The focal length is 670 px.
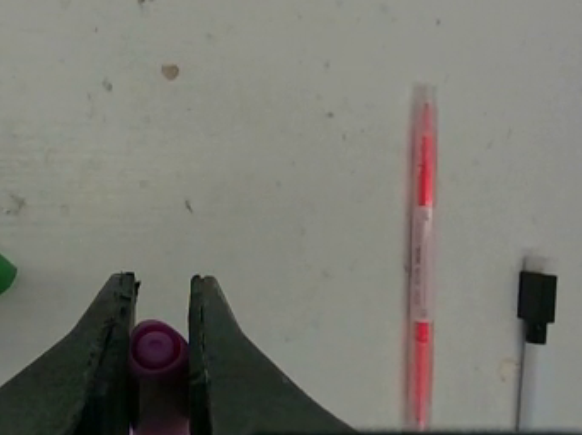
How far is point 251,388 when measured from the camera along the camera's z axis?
8.7 cm

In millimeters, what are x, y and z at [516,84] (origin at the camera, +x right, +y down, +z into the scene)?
(109, -66, 336)

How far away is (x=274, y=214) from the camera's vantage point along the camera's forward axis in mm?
252

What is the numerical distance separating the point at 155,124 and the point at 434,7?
15.0 cm

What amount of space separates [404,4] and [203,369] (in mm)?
237

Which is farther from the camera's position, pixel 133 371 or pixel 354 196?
pixel 354 196

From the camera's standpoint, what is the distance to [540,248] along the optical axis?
0.34 metres

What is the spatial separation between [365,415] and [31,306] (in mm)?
145

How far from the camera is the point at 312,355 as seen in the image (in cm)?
26.2

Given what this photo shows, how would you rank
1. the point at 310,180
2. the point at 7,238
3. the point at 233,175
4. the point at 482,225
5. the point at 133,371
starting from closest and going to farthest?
the point at 133,371, the point at 7,238, the point at 233,175, the point at 310,180, the point at 482,225

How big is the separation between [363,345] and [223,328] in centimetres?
17.4

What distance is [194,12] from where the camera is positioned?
0.758 feet

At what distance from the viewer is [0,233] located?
192mm

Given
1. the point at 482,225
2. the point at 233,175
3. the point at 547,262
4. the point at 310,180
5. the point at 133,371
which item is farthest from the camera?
the point at 547,262

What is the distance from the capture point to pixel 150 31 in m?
0.22

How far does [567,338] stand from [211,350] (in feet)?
0.99

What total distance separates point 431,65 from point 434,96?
0.01m

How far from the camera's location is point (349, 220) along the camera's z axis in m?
0.27

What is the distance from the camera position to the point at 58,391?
0.271ft

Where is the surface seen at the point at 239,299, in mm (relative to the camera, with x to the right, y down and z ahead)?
(-19, 30, 242)

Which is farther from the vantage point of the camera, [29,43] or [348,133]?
[348,133]

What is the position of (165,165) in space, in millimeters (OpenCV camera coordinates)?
(-43, -18, 225)

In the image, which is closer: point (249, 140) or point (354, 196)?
point (249, 140)
